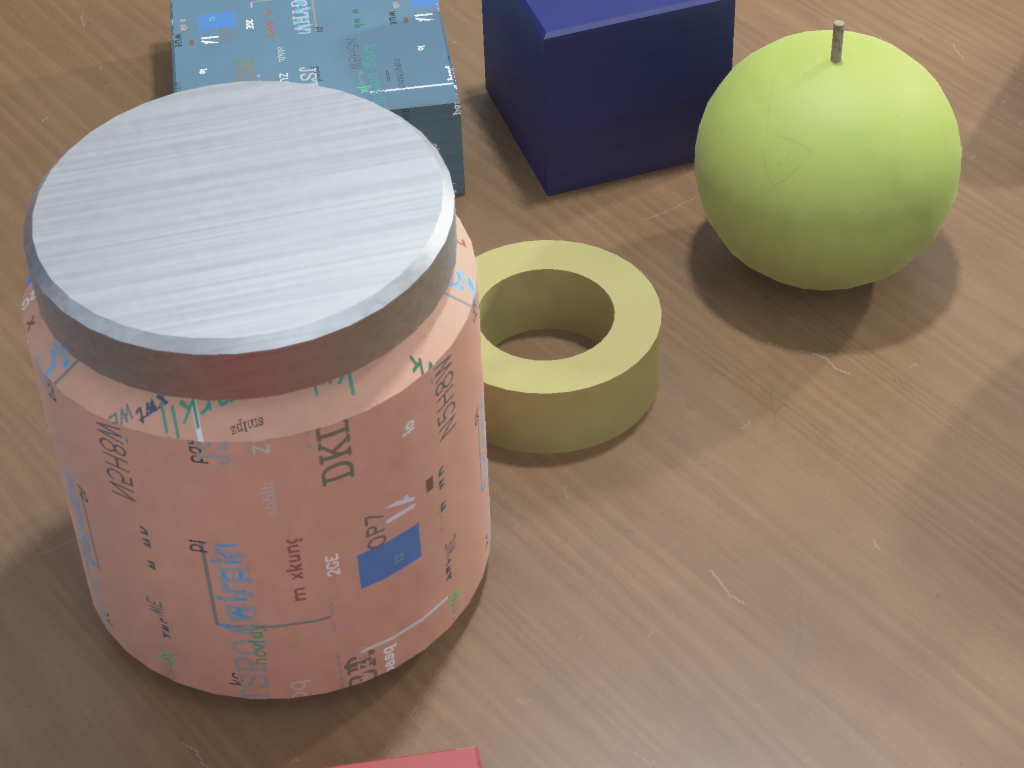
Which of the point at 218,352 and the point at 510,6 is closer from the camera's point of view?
the point at 218,352

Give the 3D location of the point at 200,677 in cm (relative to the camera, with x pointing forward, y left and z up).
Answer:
(43.0, 6.3, -5.9)

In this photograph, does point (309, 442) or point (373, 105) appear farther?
point (373, 105)

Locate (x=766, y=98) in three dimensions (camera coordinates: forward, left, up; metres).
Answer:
(0.493, -0.059, 0.066)

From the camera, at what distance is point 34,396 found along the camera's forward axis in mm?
507

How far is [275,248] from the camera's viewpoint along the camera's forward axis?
38.8 cm

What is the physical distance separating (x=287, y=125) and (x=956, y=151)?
0.172 m

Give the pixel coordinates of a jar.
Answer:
(263, 384)

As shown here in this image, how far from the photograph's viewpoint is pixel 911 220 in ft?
1.621

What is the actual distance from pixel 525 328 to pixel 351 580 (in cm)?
12.2

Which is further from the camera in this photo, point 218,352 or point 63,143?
point 63,143

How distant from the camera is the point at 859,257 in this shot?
0.496 metres

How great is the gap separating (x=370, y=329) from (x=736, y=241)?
152 millimetres

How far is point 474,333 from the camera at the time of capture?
412 mm

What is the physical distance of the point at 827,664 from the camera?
1.447 ft

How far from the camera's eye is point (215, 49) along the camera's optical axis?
1.823ft

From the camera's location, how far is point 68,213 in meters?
0.397

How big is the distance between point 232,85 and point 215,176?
1.16 inches
